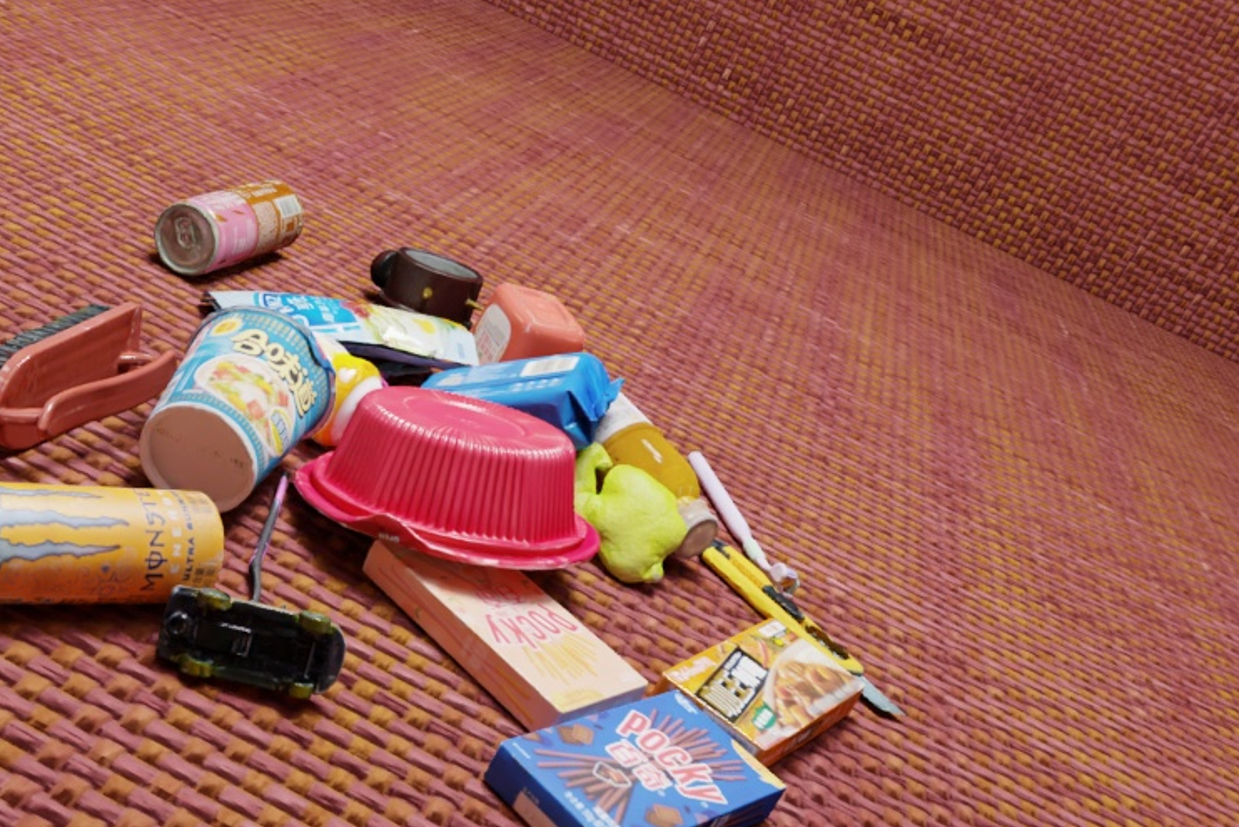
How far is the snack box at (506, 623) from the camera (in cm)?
87.3
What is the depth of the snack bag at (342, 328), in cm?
112.4
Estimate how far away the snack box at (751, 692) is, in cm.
92.6
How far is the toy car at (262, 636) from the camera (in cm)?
75.1
